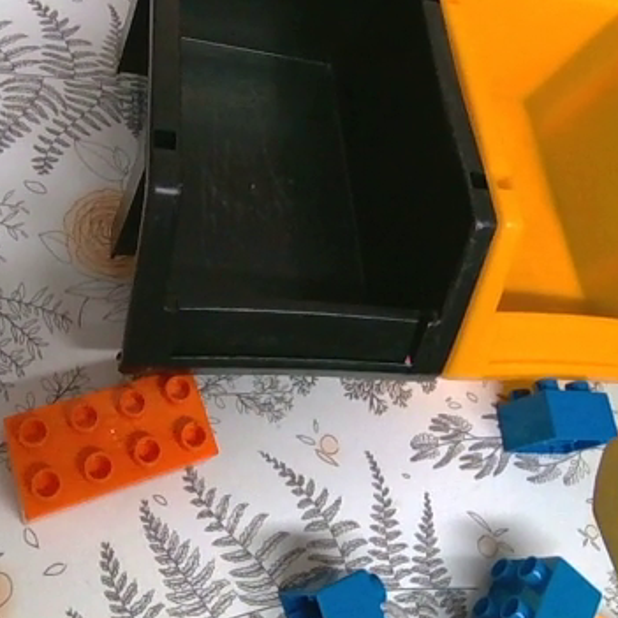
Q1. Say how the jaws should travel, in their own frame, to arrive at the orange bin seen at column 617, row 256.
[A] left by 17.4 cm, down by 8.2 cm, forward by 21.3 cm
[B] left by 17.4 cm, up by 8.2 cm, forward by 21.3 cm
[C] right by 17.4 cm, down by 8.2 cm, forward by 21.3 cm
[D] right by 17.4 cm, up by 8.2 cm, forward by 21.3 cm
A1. C

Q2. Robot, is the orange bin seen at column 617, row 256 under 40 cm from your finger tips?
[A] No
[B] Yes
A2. B

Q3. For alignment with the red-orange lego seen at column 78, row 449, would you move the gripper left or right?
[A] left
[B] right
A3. A

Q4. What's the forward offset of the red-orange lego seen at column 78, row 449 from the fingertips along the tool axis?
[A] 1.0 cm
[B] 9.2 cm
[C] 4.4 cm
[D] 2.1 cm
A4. B

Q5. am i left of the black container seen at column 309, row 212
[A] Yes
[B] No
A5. A

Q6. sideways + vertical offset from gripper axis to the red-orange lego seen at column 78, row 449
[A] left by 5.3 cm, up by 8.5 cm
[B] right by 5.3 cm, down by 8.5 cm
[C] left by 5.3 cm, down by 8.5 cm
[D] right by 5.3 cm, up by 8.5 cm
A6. C

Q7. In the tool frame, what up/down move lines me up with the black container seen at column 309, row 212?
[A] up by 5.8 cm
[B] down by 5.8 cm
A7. B

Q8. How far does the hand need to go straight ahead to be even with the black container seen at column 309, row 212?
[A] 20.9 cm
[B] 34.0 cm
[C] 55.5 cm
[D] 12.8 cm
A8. A

